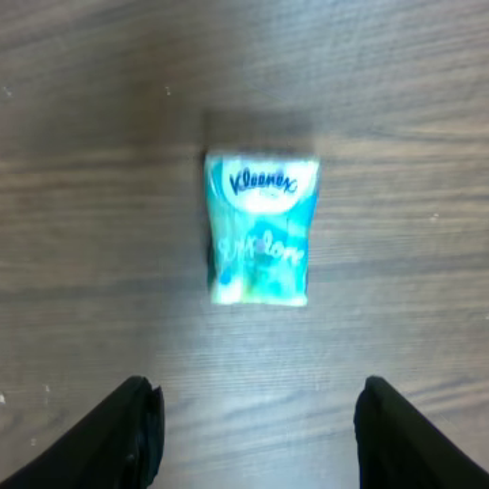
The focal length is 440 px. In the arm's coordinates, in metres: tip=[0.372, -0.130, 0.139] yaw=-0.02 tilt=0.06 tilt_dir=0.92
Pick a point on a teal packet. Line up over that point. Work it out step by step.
Teal packet: pixel (262, 188)
Spot straight below the gripper: (234, 219)
Offset right in the picture ≈ 0.012 m
Offset up in the picture ≈ 0.014 m
Picture right, in the arm's axes = (cos(yaw), sin(yaw)) = (cos(-0.02), sin(-0.02)) = (1.000, -0.020)
Picture up, in the arm's axes = (-sin(yaw), cos(yaw)) = (0.020, 1.000)
Move = offset right · picture right + offset up · picture up = 0.012 · (1.000, -0.020) + 0.014 · (0.020, 1.000) = (0.012, 0.014) m
Goal = tip + move = (0.372, -0.130) + (0.012, 0.014) = (0.384, -0.116) m
Length of the move = √(0.012² + 0.014²) = 0.018 m
Lined up to begin with (within 0.02 m)? 0.018 < 0.02, so yes
